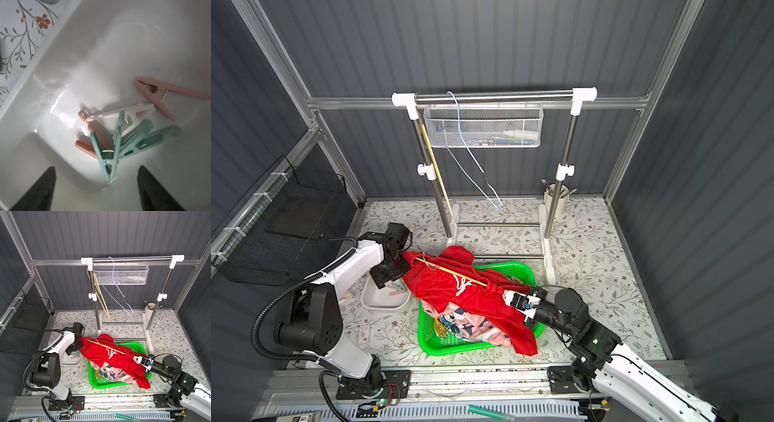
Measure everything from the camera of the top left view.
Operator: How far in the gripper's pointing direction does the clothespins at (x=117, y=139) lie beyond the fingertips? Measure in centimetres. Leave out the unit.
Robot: 3.9
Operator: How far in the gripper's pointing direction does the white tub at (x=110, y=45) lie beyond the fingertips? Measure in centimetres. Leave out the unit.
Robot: 8.3
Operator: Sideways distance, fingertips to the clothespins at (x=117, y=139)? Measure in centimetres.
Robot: 2.4 right
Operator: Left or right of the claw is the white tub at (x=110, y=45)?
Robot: right
